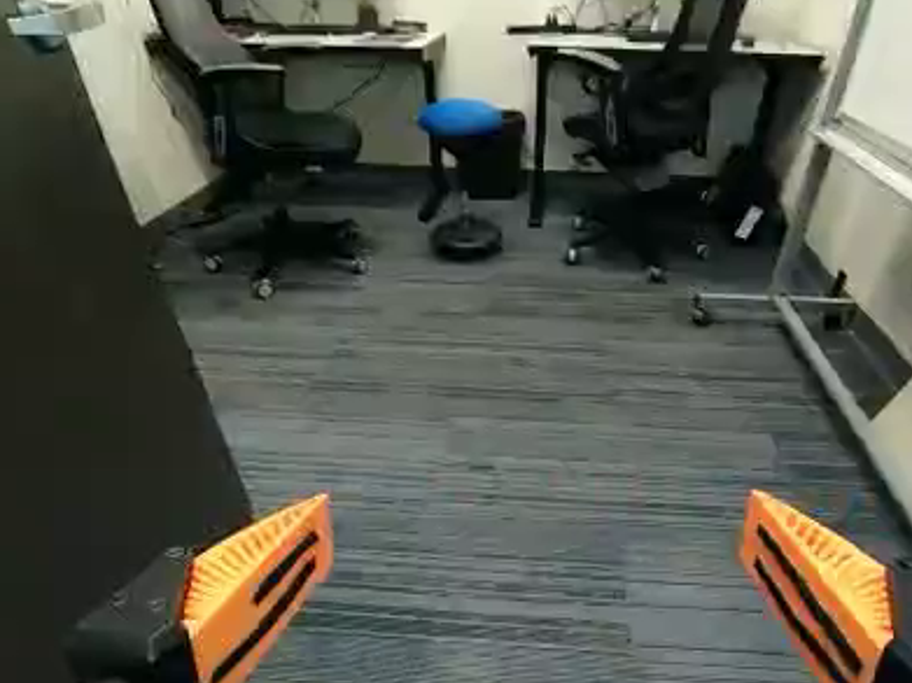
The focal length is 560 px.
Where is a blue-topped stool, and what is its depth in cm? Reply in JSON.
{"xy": [483, 136], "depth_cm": 212.7}
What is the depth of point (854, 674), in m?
0.122
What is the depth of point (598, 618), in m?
1.120
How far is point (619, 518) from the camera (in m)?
1.323
